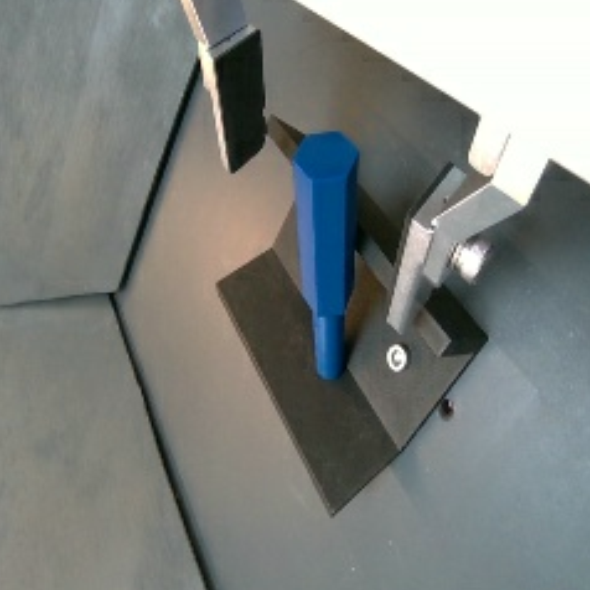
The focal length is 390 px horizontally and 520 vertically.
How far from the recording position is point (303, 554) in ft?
0.753

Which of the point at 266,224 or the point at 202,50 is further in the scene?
the point at 266,224

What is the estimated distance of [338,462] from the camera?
0.601ft

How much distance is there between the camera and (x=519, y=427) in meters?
0.159

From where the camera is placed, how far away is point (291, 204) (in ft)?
0.813

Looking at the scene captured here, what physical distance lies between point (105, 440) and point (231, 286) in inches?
7.46

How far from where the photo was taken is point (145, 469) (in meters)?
0.319

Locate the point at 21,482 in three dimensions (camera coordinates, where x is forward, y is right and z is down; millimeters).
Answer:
(322, -231, 119)

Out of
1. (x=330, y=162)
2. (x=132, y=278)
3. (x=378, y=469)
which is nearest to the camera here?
(x=330, y=162)

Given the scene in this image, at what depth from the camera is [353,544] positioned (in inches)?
8.20

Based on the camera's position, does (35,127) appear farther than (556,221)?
Yes

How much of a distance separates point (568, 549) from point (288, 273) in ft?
0.538

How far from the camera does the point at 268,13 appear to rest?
10.53 inches

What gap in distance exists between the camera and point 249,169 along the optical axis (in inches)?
10.83

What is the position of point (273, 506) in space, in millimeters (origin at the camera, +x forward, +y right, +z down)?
(247, -13, 102)

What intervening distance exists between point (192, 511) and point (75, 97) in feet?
0.913

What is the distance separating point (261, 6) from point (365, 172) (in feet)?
0.442

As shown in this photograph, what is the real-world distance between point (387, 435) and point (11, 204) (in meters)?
0.384

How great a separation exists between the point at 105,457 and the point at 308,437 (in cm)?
22.3

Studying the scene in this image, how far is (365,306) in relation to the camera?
20.1cm

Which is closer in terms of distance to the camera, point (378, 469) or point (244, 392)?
point (378, 469)

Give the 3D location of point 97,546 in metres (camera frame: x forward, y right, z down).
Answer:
(0.295, -0.152, 0.146)

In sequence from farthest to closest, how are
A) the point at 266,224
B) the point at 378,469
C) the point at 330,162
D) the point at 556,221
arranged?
the point at 266,224, the point at 378,469, the point at 556,221, the point at 330,162
